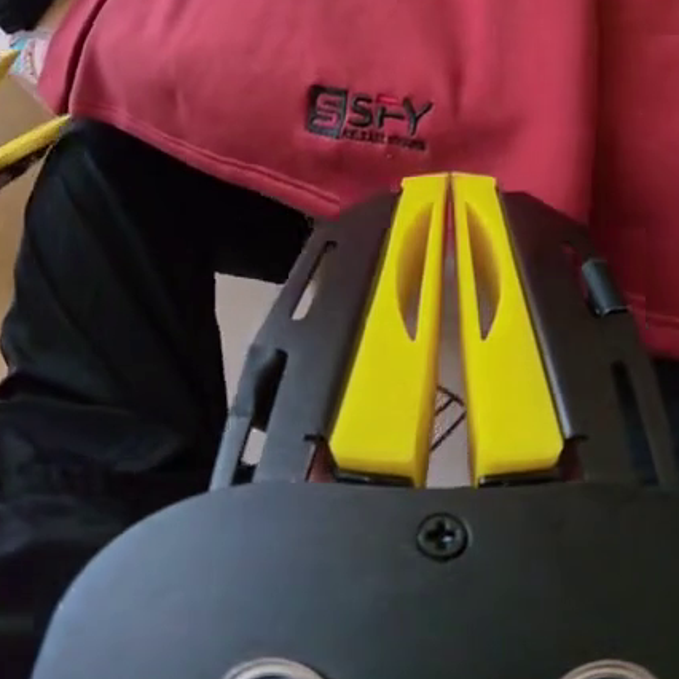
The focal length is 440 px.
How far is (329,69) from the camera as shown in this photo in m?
0.238

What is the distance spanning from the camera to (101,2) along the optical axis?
365 mm

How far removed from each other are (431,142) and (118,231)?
355mm

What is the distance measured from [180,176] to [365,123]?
0.315m

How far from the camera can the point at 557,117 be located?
0.569 ft

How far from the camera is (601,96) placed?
0.554ft

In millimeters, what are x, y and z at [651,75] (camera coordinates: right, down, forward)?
(153, -122, 154)

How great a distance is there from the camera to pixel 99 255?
0.425m

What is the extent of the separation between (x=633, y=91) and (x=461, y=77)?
0.305 ft

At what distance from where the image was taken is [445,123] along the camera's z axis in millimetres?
207

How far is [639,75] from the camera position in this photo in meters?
0.157

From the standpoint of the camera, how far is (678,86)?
148 millimetres

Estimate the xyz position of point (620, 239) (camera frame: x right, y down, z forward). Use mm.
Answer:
(136, -42, 184)

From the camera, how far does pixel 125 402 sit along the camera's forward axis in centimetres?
42.4

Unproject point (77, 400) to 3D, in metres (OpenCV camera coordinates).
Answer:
(-0.254, 0.074, 0.413)
